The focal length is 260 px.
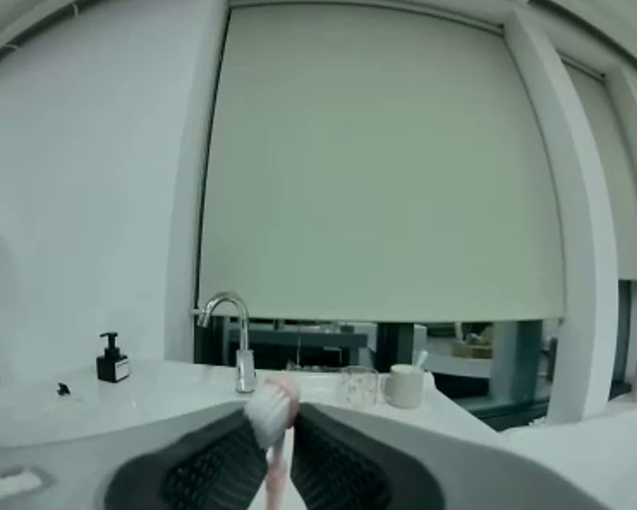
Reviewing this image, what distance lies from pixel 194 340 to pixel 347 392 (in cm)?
61.4

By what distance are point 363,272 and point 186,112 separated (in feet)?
2.766

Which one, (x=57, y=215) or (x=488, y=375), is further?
(x=488, y=375)

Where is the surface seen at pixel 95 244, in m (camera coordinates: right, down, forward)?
(-0.739, -0.049, 0.678)

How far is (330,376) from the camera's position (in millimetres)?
674

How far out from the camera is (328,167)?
3.205 ft

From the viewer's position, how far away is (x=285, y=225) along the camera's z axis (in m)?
0.930

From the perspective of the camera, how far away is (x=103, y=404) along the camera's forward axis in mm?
409

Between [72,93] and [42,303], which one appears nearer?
[42,303]

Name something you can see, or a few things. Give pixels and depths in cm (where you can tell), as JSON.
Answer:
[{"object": "cup", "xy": [407, 387], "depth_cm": 58.8}, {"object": "pink toothbrush", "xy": [270, 476]}]

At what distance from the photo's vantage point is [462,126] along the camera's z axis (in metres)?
1.063

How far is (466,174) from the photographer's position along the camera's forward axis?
102.6 cm

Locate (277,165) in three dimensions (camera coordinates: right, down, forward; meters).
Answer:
(-0.150, -0.343, 0.963)

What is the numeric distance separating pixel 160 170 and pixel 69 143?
0.518 meters

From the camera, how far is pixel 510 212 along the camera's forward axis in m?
1.020

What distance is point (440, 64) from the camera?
3.668ft

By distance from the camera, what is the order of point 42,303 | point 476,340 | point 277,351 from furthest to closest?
point 476,340
point 277,351
point 42,303

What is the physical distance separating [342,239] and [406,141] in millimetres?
496
